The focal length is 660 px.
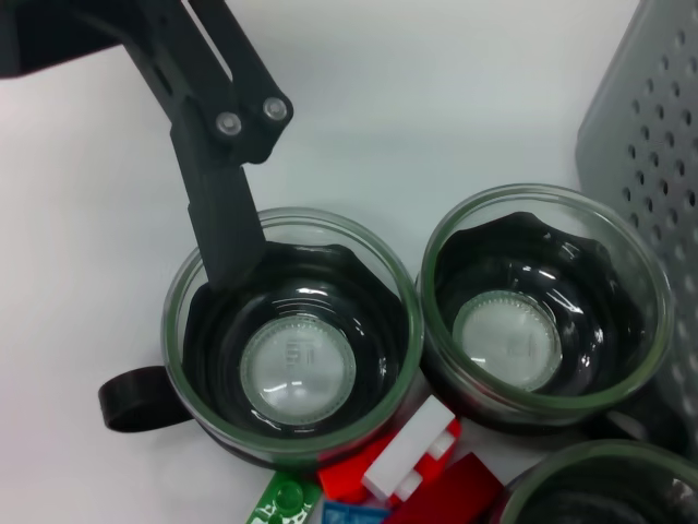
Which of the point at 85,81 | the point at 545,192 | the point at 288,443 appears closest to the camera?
the point at 288,443

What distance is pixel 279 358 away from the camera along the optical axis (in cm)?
22.8

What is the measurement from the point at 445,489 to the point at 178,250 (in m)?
0.127

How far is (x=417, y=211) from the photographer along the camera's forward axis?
0.848 ft

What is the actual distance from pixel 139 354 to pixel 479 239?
0.400 ft

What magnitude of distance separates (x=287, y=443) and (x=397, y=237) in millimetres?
99

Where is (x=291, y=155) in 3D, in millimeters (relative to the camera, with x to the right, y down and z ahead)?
(-26, -44, 267)

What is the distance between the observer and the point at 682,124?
18.2 cm

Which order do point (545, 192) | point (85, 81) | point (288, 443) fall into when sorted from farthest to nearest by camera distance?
point (85, 81) → point (545, 192) → point (288, 443)

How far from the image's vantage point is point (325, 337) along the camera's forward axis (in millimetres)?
231

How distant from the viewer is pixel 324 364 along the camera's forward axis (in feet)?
0.748

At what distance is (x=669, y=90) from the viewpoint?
186 millimetres

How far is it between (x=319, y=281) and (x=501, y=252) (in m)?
0.064

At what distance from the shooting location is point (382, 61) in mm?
291

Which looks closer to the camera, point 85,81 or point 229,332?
point 229,332

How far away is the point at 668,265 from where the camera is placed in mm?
195

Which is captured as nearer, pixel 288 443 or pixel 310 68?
pixel 288 443

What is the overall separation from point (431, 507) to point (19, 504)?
0.411 feet

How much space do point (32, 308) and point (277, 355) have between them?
87mm

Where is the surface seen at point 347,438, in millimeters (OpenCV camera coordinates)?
(-2, 48, 182)

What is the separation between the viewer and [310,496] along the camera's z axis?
203 millimetres

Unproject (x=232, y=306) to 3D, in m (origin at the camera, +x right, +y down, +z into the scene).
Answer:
(-0.040, 0.013, 0.217)

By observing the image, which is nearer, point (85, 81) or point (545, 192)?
point (545, 192)
